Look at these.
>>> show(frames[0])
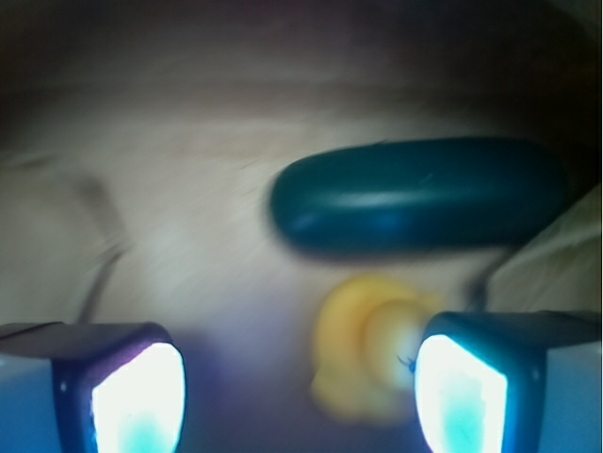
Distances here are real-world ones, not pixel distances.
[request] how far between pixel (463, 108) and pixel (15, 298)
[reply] 0.141 metres
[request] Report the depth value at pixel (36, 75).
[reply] 0.082 metres
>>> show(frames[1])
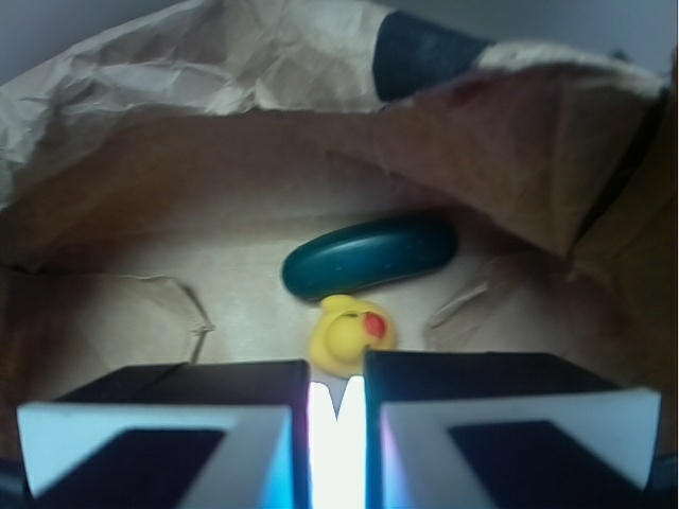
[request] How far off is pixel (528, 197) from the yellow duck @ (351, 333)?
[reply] 0.079 metres
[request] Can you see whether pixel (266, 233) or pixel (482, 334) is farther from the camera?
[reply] Pixel (266, 233)
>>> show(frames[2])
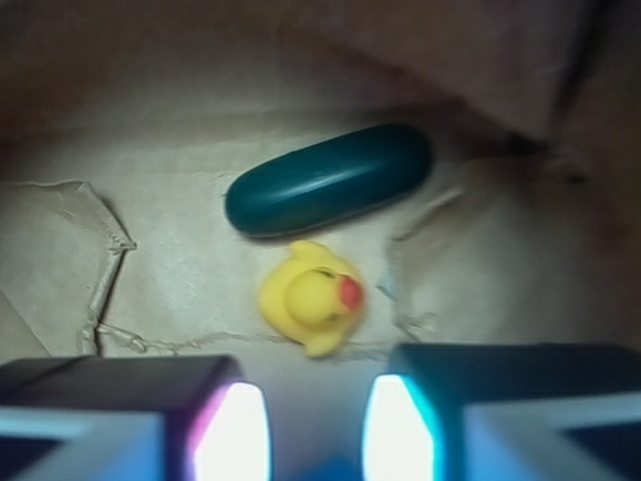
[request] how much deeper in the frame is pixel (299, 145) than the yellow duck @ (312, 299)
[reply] 0.022 metres
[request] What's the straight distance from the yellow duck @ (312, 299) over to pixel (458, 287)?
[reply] 0.052 metres
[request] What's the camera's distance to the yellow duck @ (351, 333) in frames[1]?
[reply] 0.135 metres
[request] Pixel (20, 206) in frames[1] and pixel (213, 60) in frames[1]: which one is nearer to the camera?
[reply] Pixel (213, 60) in frames[1]
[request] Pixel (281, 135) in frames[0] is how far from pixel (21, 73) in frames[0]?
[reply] 0.077 metres
